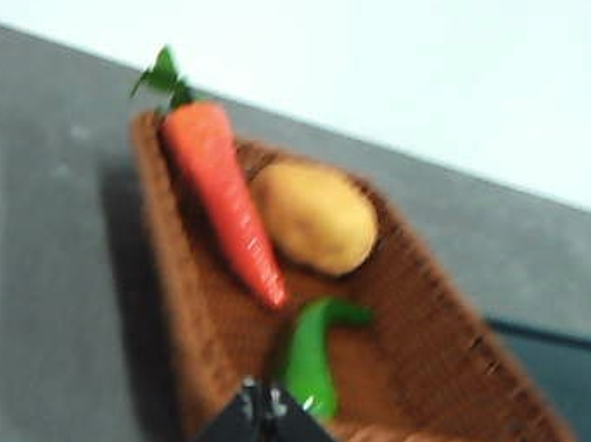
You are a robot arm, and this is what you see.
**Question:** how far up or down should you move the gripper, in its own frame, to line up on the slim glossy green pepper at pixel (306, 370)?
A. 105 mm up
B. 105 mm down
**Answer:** B. 105 mm down

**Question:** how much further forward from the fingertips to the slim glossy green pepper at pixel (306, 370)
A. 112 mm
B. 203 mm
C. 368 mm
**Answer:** B. 203 mm

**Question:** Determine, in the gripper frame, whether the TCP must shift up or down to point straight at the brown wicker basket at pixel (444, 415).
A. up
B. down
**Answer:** B. down

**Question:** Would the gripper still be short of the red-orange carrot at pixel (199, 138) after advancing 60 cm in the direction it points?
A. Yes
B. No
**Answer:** B. No

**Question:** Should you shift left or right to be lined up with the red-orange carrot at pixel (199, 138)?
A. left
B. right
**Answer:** A. left

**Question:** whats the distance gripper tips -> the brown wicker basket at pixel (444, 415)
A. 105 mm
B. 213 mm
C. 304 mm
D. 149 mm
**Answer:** C. 304 mm

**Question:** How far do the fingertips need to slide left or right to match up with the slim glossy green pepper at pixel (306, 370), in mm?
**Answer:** 20 mm to the right

